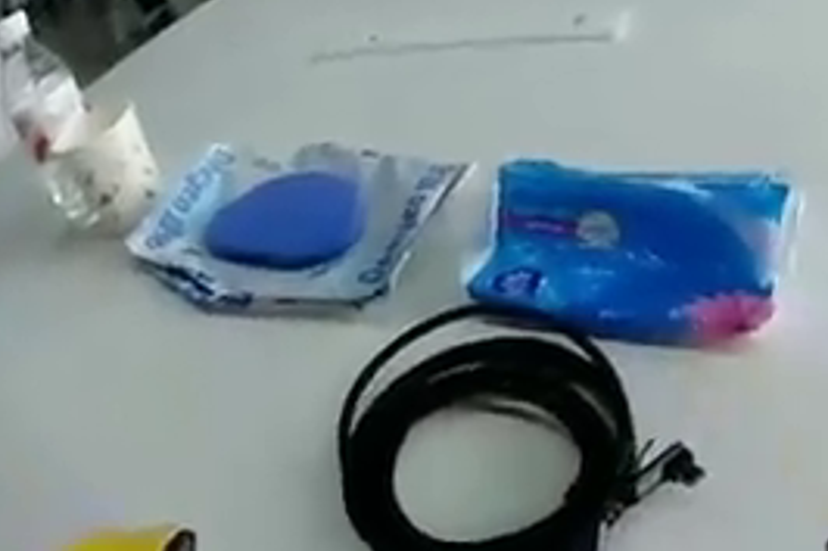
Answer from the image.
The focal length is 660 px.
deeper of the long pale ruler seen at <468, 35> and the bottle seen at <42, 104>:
the long pale ruler
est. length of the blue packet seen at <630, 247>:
0.129 m
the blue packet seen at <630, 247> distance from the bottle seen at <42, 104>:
0.414 m
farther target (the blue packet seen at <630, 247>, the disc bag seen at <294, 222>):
the disc bag
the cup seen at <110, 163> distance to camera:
0.378 m
